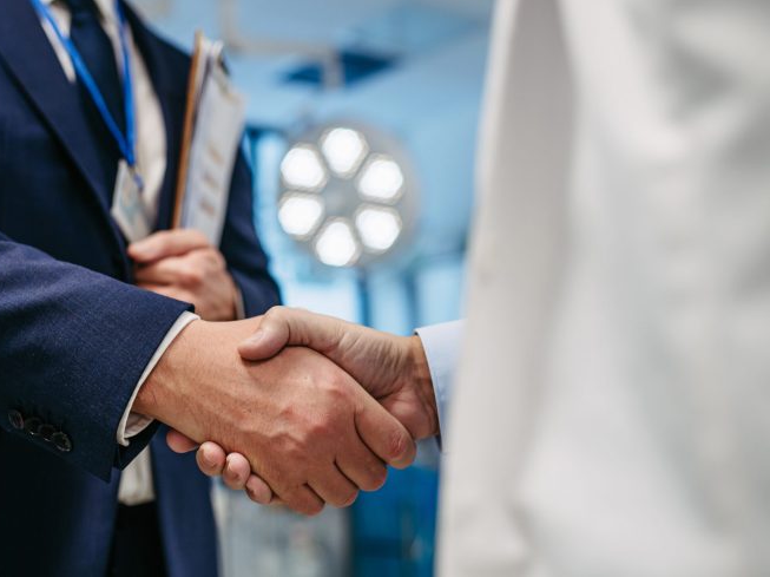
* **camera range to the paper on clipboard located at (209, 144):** 1336 millimetres
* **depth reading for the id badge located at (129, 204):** 1242 millimetres
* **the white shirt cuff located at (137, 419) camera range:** 1064 millimetres
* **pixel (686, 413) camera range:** 677 millimetres
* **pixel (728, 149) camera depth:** 677 millimetres
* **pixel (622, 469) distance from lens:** 686 millimetres
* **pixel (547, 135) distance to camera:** 731 millimetres
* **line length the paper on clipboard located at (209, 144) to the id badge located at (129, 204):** 134 millimetres
